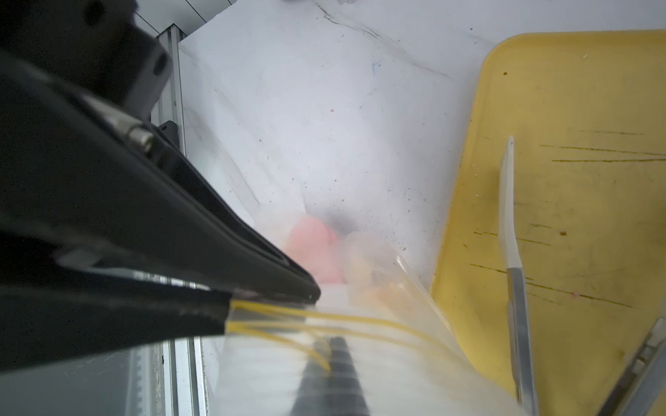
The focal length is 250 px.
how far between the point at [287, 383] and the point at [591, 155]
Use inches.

10.7 in

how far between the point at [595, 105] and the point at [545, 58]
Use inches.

2.3 in

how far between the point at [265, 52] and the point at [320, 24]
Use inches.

3.4 in

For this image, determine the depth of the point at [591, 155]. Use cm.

20.6 cm

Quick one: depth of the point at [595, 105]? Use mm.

212 mm

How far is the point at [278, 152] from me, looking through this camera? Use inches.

12.3 in

